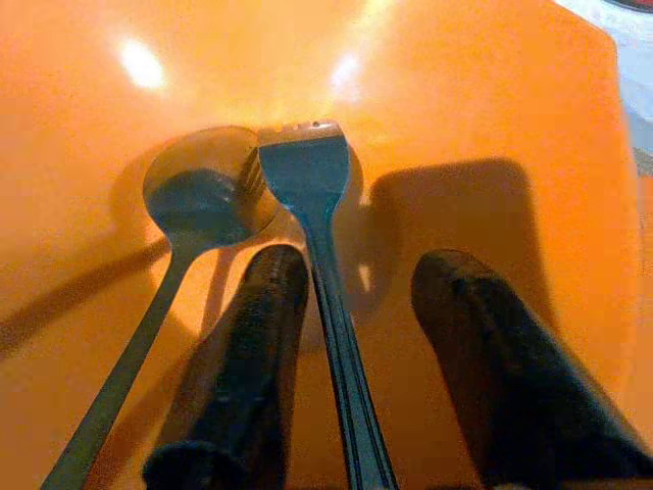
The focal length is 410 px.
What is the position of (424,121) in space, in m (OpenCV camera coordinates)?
(0.034, -0.041, 0.143)

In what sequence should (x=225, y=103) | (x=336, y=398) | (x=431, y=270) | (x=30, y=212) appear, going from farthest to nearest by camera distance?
(x=225, y=103), (x=30, y=212), (x=431, y=270), (x=336, y=398)

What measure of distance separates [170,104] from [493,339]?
0.445ft

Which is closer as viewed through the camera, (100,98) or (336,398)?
(336,398)

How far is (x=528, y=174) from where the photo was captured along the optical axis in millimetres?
122

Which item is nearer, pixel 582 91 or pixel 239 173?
pixel 582 91

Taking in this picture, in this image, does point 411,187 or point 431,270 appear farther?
point 411,187

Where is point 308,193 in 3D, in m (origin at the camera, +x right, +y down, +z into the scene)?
(-0.005, -0.014, 0.123)

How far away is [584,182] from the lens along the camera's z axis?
11.2cm

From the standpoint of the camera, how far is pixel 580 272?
10.4 cm

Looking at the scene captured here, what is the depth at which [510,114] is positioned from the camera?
128 mm

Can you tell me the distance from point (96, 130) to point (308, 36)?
0.260 ft

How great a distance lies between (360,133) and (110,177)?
0.089 metres

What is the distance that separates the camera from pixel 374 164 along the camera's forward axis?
152mm

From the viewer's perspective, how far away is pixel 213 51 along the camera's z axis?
149 millimetres

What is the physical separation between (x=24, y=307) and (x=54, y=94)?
6.6cm

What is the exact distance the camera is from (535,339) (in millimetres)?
64

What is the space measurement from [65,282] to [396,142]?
11.7 cm

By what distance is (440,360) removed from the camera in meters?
0.091

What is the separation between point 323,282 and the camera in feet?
0.319

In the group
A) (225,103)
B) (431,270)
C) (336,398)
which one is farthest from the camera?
(225,103)

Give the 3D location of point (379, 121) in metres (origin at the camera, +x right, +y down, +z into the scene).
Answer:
(0.019, -0.043, 0.151)
